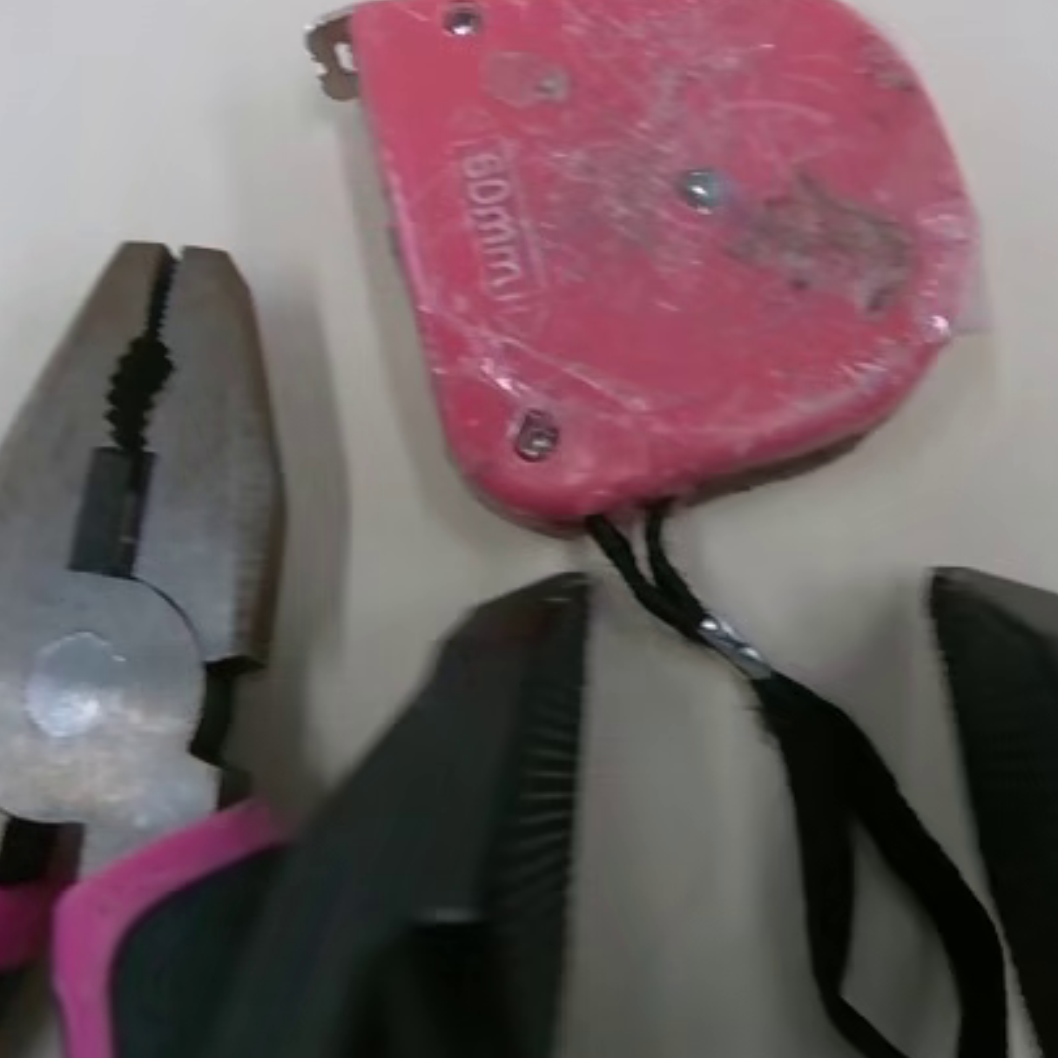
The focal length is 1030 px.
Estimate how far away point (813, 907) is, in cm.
9.7
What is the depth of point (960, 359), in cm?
11.9
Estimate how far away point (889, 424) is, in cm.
11.5
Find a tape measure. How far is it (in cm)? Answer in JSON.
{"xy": [664, 231], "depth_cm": 10.8}
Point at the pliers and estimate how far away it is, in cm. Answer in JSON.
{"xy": [100, 568], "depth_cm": 8.9}
